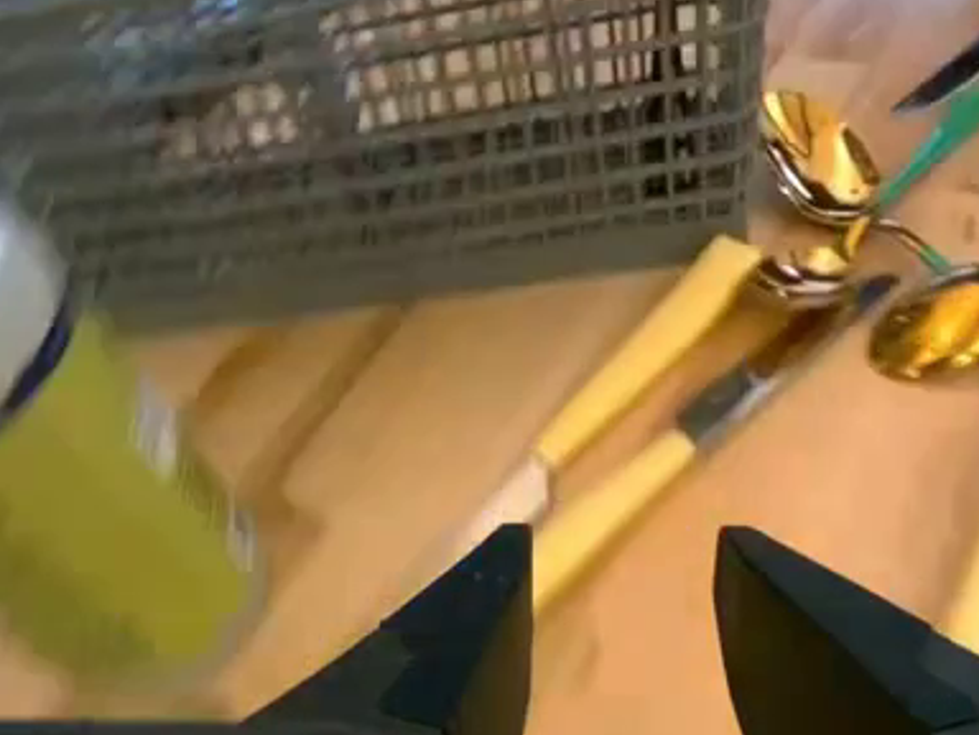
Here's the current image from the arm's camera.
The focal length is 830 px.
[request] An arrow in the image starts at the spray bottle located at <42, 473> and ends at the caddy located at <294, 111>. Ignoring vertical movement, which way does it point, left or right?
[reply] right
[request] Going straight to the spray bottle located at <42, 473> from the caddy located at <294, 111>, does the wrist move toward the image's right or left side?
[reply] left
